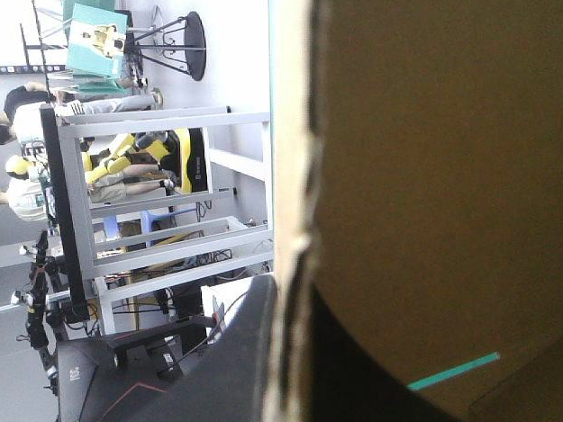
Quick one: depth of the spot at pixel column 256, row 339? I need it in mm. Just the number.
85

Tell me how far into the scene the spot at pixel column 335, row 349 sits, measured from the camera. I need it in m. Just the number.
0.082

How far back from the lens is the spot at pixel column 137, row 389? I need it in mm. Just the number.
2236

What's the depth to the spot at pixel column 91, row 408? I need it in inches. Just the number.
80.7

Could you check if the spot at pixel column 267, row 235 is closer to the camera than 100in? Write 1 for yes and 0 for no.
1

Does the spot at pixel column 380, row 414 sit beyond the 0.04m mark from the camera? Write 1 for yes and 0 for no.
1

